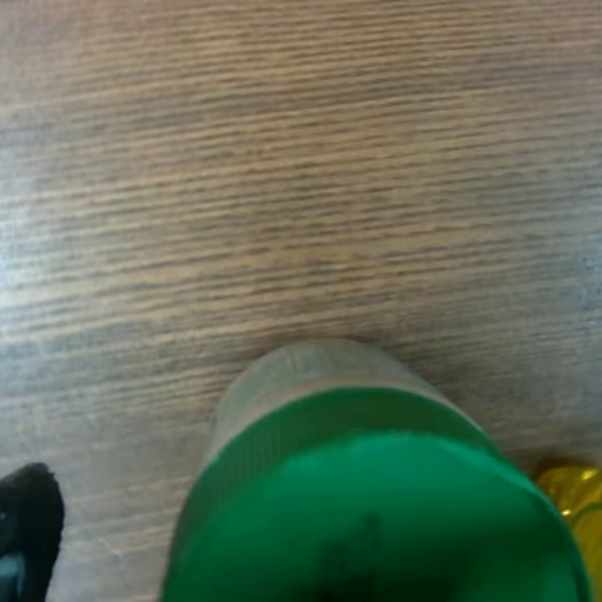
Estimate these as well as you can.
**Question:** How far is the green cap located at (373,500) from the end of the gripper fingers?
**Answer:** 22 mm

